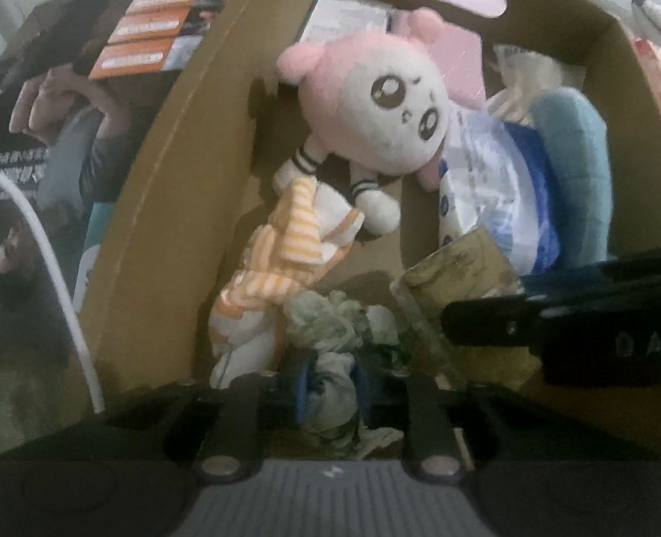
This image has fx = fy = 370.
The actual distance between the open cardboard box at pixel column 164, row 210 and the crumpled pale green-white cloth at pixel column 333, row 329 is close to 8cm.
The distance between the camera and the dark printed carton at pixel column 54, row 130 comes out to 30cm.
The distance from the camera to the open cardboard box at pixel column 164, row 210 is 13cm.
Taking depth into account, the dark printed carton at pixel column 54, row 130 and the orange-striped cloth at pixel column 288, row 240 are 33cm apart.
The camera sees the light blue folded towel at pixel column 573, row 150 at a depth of 19cm.
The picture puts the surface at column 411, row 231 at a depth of 24cm.
